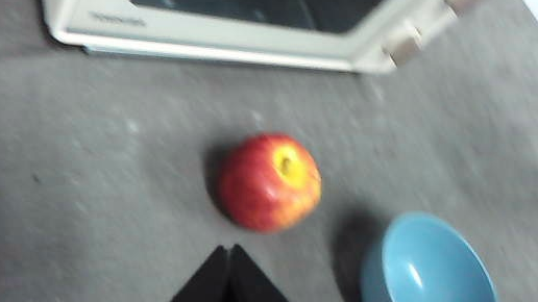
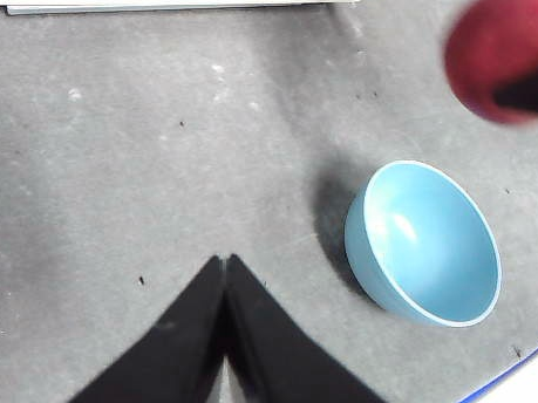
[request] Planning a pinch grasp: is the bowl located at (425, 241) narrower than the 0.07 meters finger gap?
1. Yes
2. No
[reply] 2. No
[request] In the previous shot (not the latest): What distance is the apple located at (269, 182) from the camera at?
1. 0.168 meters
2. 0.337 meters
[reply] 2. 0.337 meters
